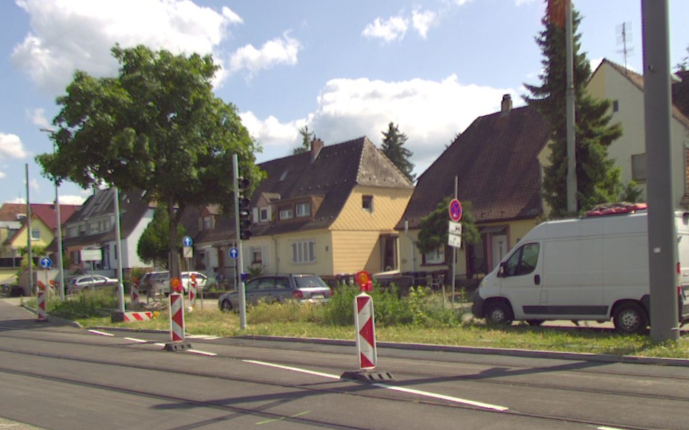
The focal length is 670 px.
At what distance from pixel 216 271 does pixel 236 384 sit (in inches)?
1594

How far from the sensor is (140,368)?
41.2ft

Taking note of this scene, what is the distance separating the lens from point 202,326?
21293 mm

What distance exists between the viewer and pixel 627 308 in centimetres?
1331

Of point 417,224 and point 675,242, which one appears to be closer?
point 675,242

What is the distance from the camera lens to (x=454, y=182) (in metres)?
35.8

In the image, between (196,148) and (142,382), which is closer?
(142,382)

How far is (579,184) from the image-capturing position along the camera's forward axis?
23.2 meters

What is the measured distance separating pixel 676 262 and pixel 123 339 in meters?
14.8

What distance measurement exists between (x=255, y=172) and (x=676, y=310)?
63.6 ft

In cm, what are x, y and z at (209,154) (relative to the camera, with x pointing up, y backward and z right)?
(227, -2698, -530)

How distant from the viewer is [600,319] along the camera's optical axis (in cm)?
1370

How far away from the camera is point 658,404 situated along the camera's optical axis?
7325 millimetres

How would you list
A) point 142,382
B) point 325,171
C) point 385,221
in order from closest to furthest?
point 142,382 → point 385,221 → point 325,171

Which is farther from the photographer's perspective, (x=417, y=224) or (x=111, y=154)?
(x=417, y=224)

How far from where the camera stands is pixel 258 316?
19.0 m

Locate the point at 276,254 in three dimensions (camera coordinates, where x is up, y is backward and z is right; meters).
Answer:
(-2.53, -44.11, -4.46)

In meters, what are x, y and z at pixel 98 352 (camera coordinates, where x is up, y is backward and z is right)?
(-3.20, -16.06, -5.89)

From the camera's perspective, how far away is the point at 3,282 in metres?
80.1

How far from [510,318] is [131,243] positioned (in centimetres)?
5215

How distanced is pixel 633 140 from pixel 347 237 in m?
18.2

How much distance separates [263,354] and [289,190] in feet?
113

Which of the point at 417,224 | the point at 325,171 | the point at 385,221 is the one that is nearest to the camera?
the point at 417,224
